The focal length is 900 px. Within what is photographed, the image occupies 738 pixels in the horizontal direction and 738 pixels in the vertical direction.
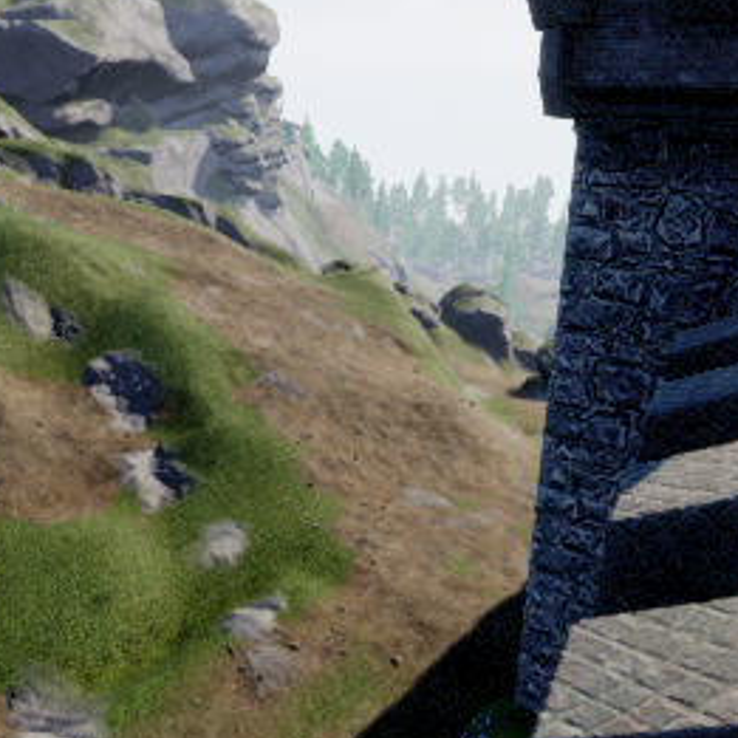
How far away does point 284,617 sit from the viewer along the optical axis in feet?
88.6

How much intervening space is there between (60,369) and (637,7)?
110 feet

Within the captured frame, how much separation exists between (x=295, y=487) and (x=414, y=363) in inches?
583

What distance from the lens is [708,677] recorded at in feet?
14.8

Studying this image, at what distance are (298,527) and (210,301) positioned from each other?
19400 mm

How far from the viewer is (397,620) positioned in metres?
26.5

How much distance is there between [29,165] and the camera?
66.4 metres

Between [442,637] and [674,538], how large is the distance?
777 inches

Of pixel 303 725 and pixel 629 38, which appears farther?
pixel 303 725

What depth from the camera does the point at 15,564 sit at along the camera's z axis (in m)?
30.1

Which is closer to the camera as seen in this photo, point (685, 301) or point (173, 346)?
point (685, 301)

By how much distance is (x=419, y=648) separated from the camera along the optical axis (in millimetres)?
25215

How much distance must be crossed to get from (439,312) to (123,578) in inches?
1877

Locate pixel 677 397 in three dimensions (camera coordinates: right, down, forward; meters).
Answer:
(3.44, 0.37, 10.15)

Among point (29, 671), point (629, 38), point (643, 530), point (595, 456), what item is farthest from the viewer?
point (29, 671)

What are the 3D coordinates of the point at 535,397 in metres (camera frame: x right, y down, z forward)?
(10.29, 2.03, 56.10)

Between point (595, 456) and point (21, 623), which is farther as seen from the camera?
point (21, 623)

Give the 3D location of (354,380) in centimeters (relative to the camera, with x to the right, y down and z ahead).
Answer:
(-65, 76, 4268)

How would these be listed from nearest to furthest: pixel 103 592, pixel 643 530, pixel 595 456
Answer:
pixel 643 530
pixel 595 456
pixel 103 592

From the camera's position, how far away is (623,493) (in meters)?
7.69

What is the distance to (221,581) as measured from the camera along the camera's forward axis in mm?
30250

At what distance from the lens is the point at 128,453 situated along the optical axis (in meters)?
37.2

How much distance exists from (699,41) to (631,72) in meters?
1.07
